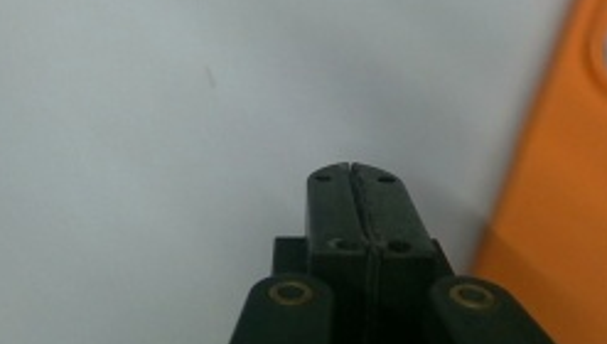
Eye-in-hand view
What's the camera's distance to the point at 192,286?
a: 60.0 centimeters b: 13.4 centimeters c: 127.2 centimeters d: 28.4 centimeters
b
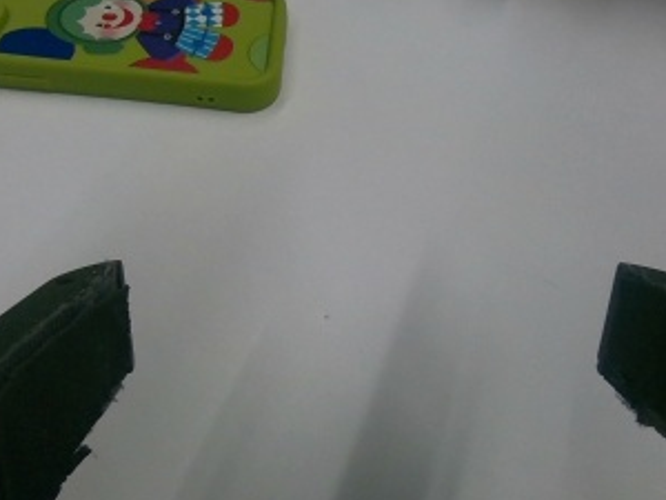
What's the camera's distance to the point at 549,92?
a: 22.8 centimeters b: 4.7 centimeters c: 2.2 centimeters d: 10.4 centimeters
a
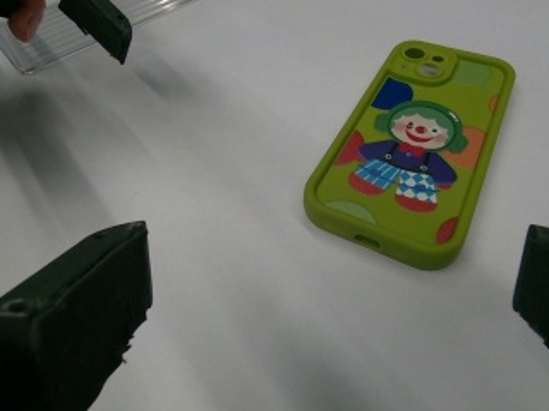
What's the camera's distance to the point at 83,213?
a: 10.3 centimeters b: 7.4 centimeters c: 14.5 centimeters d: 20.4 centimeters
d
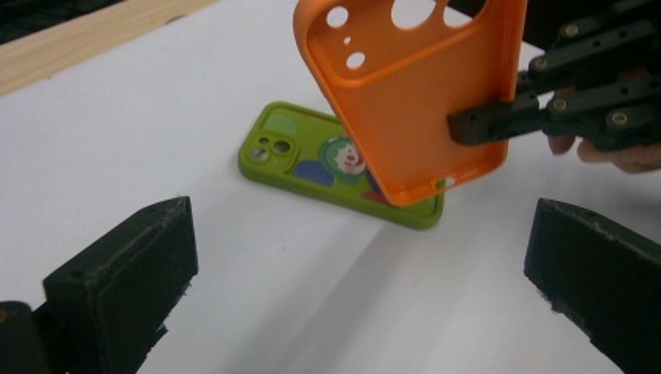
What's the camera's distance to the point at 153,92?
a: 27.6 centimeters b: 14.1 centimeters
a
